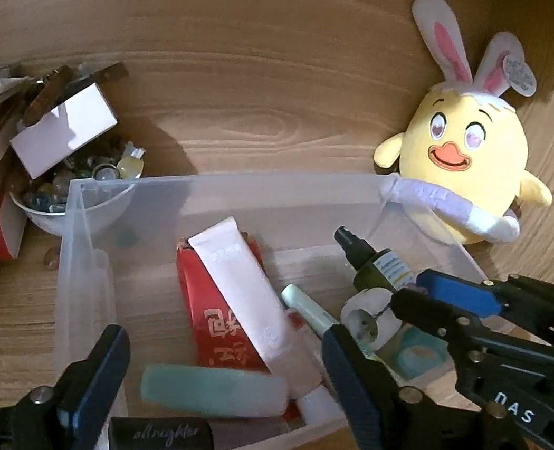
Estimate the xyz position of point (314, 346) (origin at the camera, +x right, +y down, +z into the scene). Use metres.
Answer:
(0.024, 0.073, 0.186)

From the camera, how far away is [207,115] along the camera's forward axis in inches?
11.25

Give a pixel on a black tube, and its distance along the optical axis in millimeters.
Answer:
[164,440], 106 millimeters

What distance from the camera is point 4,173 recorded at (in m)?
0.17

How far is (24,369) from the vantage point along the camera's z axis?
0.451 ft

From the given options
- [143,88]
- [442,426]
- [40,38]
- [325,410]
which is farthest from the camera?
[143,88]

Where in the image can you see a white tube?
[243, 296]

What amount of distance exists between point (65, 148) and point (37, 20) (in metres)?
0.12

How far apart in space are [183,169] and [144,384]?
0.22 metres

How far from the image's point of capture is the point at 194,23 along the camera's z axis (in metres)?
0.23

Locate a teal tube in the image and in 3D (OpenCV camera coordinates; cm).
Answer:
(213, 390), at (-2.8, 8.0, 14.0)

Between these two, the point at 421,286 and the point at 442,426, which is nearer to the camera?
the point at 442,426

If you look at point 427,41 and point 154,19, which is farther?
point 427,41

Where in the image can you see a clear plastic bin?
(227, 181)

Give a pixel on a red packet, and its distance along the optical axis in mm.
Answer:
[221,327], 184 mm

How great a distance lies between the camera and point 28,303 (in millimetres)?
171

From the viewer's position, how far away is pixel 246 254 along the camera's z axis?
20.7 centimetres

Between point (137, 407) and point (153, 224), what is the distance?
0.382ft

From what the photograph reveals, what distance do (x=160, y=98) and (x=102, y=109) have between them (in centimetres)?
8.6

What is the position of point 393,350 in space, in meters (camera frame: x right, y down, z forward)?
(0.083, 0.084, 0.203)

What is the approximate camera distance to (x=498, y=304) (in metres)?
0.15

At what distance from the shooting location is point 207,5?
218 millimetres
